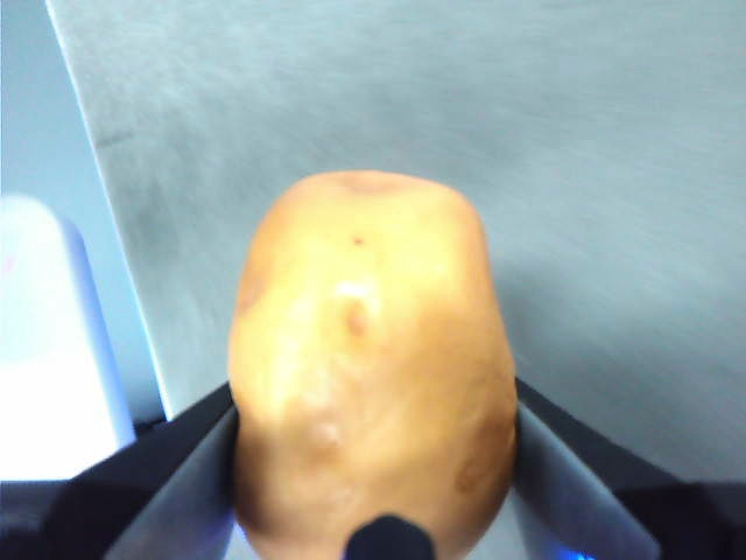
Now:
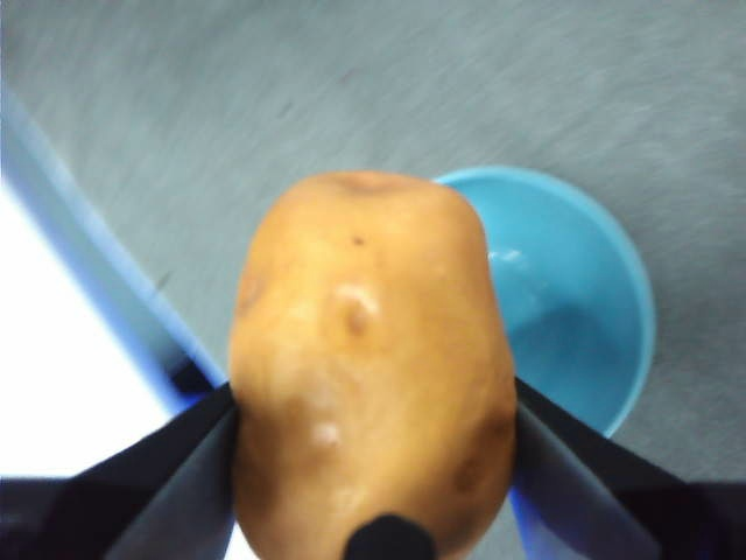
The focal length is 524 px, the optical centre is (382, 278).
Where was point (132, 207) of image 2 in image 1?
hidden
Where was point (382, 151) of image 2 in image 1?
hidden
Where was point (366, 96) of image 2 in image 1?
hidden
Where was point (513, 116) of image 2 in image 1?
hidden
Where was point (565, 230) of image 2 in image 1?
out of view
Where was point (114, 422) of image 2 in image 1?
out of view
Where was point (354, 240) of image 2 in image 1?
moved
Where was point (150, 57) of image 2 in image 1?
hidden
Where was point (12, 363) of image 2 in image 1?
out of view
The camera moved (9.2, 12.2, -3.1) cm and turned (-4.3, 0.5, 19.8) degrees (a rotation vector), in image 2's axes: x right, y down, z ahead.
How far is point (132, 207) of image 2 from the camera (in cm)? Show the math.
Match in image 1: hidden, so can't triangulate
Depth by eye ~ 27.5 cm
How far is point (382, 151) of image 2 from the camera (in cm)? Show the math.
Match in image 1: hidden, so can't triangulate
Depth by eye ~ 27.2 cm
